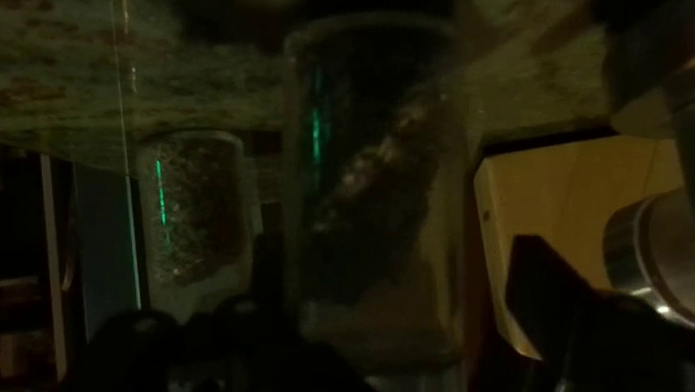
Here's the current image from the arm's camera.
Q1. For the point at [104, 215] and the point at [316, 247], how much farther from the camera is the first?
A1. About 0.406 metres.

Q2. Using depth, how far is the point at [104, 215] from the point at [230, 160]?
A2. Estimated: 0.357 metres.

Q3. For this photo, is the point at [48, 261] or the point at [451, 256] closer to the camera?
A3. The point at [451, 256], it seems.

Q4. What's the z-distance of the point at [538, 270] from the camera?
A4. It's about 0.143 metres away.

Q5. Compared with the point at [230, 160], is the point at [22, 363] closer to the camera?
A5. No.

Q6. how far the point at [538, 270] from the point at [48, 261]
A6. It's about 3.149 metres.

